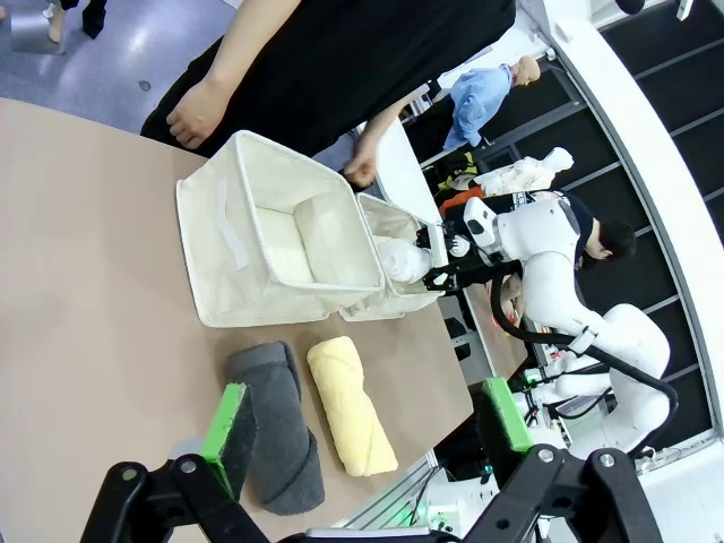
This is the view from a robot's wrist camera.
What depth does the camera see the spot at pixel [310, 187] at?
67.7 centimetres
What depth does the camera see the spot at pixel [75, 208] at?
37.7 centimetres
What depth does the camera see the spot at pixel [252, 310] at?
50.1 centimetres
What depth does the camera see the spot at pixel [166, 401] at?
39.5 centimetres
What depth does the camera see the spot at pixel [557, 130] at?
460.2 centimetres
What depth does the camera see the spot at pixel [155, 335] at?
41.7 centimetres
